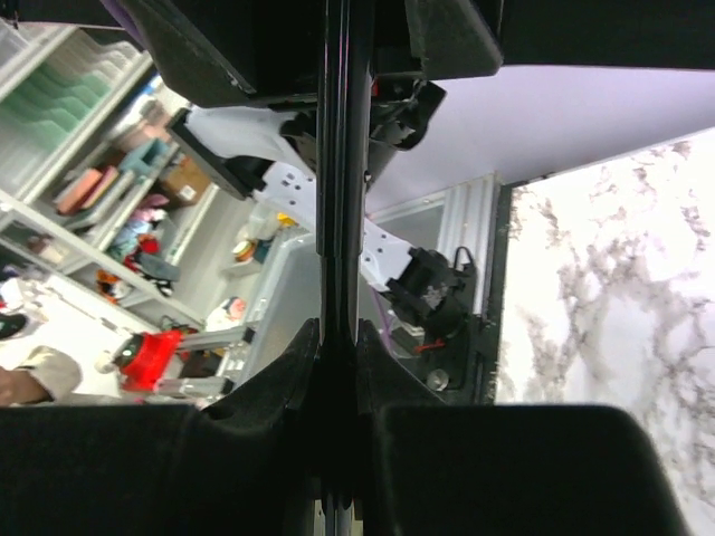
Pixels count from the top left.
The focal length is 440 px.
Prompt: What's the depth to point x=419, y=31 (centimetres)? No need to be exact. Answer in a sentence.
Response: From the viewpoint of this photo, point x=419, y=31 is 10 centimetres away.

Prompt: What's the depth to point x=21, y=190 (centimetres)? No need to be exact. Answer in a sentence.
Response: From the viewpoint of this photo, point x=21, y=190 is 176 centimetres away.

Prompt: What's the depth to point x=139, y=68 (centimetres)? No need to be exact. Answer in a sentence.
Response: From the viewpoint of this photo, point x=139, y=68 is 217 centimetres away.

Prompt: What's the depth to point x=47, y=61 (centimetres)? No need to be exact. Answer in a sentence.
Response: From the viewpoint of this photo, point x=47, y=61 is 195 centimetres away.

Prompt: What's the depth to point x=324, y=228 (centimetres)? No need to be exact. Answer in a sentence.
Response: From the viewpoint of this photo, point x=324, y=228 is 10 centimetres away.

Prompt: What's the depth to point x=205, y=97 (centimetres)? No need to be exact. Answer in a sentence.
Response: From the viewpoint of this photo, point x=205, y=97 is 13 centimetres away.

